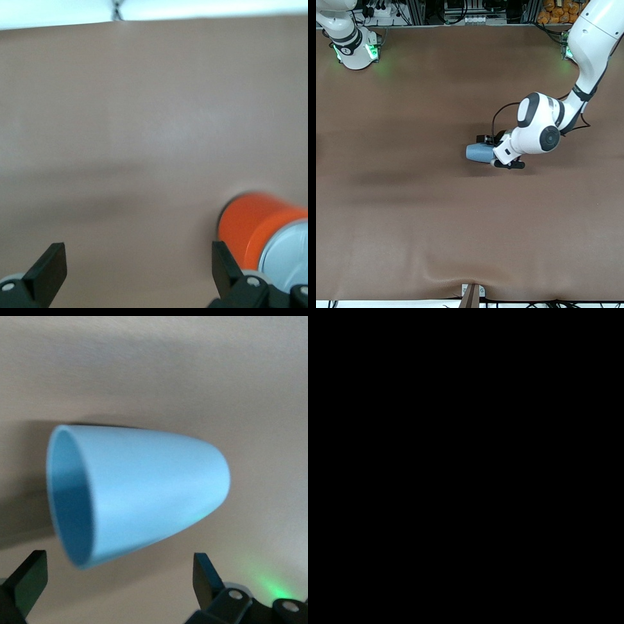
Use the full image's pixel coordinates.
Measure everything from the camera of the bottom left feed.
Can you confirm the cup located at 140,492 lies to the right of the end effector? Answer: yes
